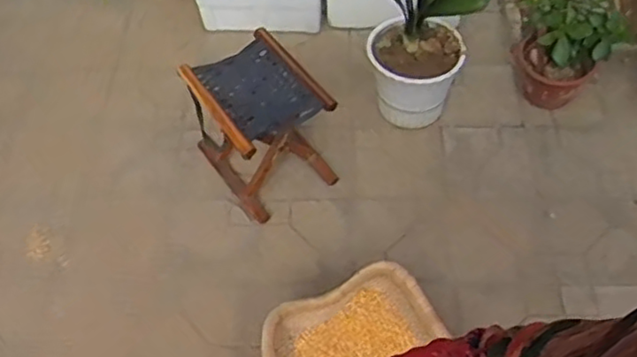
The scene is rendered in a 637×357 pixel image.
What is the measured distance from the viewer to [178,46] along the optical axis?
204.8 centimetres

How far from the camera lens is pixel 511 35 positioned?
2.12 meters

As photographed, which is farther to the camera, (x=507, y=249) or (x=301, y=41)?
(x=301, y=41)

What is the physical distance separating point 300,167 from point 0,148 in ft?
2.86

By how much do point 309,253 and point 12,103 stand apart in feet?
3.42

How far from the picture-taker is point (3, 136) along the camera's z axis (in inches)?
75.69

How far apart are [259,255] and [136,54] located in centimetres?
83.7

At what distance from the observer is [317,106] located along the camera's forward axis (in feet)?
5.20

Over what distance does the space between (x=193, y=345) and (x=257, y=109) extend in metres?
0.59

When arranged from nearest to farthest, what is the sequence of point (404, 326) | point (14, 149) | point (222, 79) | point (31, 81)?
point (404, 326) < point (222, 79) < point (14, 149) < point (31, 81)

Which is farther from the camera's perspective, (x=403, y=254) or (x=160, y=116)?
(x=160, y=116)

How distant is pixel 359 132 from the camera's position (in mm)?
1916

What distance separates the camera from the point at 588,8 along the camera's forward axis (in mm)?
1797

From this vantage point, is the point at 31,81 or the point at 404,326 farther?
the point at 31,81

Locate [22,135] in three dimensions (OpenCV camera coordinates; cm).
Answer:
(-85.9, -12.5, 190.9)

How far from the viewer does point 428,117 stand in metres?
1.88

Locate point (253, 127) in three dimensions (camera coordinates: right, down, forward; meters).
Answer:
(-0.161, -0.126, 1.626)

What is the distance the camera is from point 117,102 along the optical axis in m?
1.95

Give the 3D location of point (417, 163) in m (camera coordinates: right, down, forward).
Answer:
(0.286, -0.045, 1.906)

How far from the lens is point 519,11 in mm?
2054

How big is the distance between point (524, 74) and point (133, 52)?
3.969 ft

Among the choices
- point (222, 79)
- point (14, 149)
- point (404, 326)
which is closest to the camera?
point (404, 326)

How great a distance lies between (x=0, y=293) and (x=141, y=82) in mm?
731
